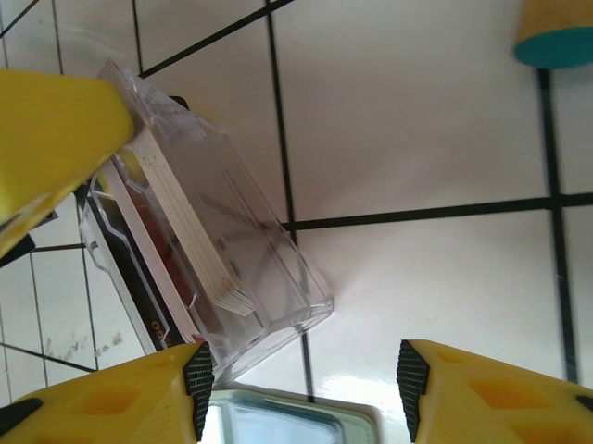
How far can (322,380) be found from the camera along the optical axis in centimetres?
16.5

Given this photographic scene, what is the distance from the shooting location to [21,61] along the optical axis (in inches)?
12.39

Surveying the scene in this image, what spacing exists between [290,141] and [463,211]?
0.079 metres

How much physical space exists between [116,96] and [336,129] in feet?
0.279

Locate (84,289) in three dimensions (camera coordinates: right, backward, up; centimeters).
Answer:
(-16.5, -28.4, -4.9)

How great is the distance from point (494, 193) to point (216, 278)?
94 millimetres

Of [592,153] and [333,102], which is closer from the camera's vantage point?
[592,153]

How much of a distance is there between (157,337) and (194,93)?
12.7 cm

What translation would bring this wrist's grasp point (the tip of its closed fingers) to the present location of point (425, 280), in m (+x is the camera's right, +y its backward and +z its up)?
(0.046, -0.043, 0.014)

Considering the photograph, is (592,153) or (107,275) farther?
(107,275)

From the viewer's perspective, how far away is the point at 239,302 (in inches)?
4.35

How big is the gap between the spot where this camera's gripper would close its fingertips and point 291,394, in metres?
0.096

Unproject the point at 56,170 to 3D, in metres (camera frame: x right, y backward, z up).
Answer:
(-0.057, -0.085, 0.013)

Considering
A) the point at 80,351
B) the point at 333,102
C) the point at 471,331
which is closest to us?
the point at 471,331

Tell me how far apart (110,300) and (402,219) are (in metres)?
0.222

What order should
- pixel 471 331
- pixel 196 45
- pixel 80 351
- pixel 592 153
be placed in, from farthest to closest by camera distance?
pixel 80 351, pixel 196 45, pixel 471 331, pixel 592 153

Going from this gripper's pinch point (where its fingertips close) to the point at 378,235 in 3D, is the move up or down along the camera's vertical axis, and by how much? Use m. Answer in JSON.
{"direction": "up", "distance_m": 0.031}

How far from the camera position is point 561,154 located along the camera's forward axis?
11.0 cm

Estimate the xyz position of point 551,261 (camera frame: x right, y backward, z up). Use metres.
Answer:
(0.080, -0.113, -0.011)

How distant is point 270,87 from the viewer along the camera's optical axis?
169mm

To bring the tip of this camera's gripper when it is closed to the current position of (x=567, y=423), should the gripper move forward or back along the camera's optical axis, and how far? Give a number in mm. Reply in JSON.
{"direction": "back", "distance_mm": 37}

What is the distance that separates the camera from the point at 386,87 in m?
0.138

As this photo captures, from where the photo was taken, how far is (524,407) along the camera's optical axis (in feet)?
0.210

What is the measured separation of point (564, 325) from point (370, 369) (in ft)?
0.235

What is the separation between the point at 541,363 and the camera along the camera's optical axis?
11.7 centimetres

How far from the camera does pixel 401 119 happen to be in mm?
136

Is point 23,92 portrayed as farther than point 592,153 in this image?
No
